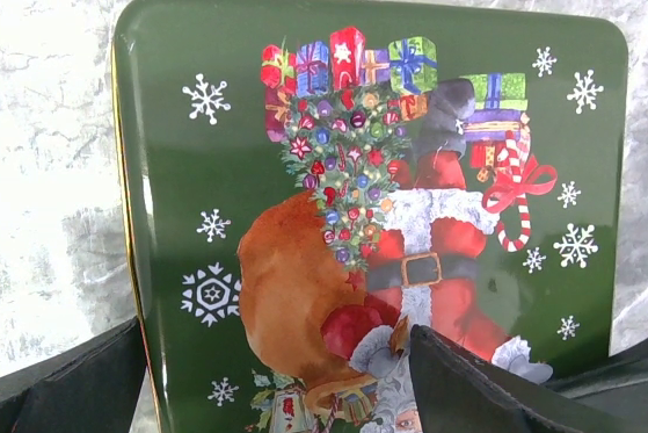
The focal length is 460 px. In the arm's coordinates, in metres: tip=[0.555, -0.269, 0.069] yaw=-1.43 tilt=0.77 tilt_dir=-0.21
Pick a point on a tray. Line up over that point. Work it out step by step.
Tray: pixel (325, 201)
Where the gripper would land: (278, 333)
Error right in the picture ~ 0.010 m
Error up in the picture ~ 0.043 m
Picture right, in the arm's axes = (cos(yaw), sin(yaw)) = (cos(-1.43), sin(-1.43)) = (0.140, -0.990)
Picture up, in the arm's axes = (-sin(yaw), cos(yaw)) = (0.990, 0.140)
Move = error right * picture right + error up * picture up = 0.010 * (0.140, -0.990) + 0.043 * (0.990, 0.140) = (0.044, -0.004) m
New position = tip + move = (0.555, -0.269) + (0.044, -0.004) = (0.599, -0.273) m
Distance to move = sqrt(0.044**2 + (-0.004)**2) = 0.044 m
Lined up to begin with (within 0.02 m)? 0.044 >= 0.02, so no
